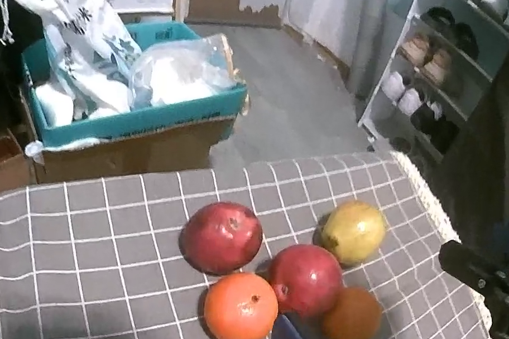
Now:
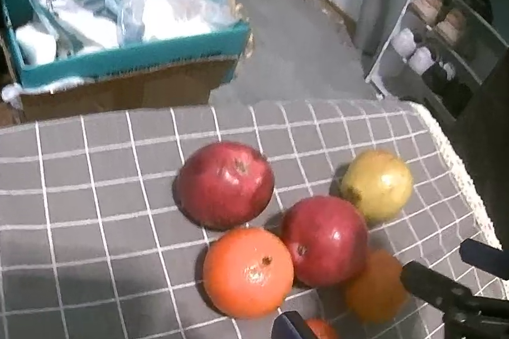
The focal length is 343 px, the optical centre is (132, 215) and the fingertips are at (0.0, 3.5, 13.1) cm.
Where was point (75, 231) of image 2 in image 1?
[99, 276]
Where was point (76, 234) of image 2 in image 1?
[100, 278]
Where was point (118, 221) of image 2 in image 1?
[134, 268]
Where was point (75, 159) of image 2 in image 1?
[98, 215]
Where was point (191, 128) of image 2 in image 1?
[194, 189]
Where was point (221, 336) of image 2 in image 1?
out of view
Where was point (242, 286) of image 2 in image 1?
[236, 319]
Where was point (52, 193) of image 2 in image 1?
[80, 244]
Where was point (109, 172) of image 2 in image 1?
[126, 226]
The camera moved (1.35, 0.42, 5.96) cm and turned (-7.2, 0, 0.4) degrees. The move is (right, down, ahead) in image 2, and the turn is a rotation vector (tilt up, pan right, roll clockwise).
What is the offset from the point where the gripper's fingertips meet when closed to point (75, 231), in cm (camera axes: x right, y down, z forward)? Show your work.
Same point in image 1: (99, 276)
Lens distortion: small
Without the rotation = (99, 276) rotated by (7.2, 0, -0.4) degrees = (100, 233)
Shift in x = 100 - 75 = 25 px
Pixels from centre = 100 - 132 = -32 px
Depth = (focal length · move right - pixels from centre · move ahead) / shift = (343 · 1.35 - (-32) · 5.96) / 25 = (463.05 - (-190.72)) / 25 = 653.77 / 25 = 26.2 cm
Right of the camera = (x - centre x) · depth / focal length = (75 - 132) · 26.2 / 343 = -4.4 cm
Down from the camera = (y - centre y) · depth / focal length = (231 - 215) · 26.2 / 343 = 1.2 cm
From the fingertips = (right, down, depth) - fingertips = (-4.4, 1.2, 26.2) - (0.0, 3.5, 13.1) = (-4.4, -2.3, 13.1) cm
Between the fingers? no
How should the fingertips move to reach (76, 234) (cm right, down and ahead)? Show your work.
Same point in image 1: (100, 278)
Lens distortion: small
Without the rotation = (100, 278) rotated by (7.2, 0, -0.4) degrees = (101, 234)
Shift in x = 101 - 76 = 25 px
Pixels from centre = 101 - 132 = -31 px
Depth = (focal length · move right - pixels from centre · move ahead) / shift = (343 · 1.35 - (-31) · 5.96) / 25 = (463.05 - (-184.76)) / 25 = 647.81 / 25 = 25.9 cm
Right of the camera = (x - centre x) · depth / focal length = (76 - 132) · 25.9 / 343 = -4.2 cm
Down from the camera = (y - centre y) · depth / focal length = (234 - 215) · 25.9 / 343 = 1.4 cm
From the fingertips = (right, down, depth) - fingertips = (-4.2, 1.4, 25.9) - (0.0, 3.5, 13.1) = (-4.2, -2.1, 12.8) cm
Between the fingers? no
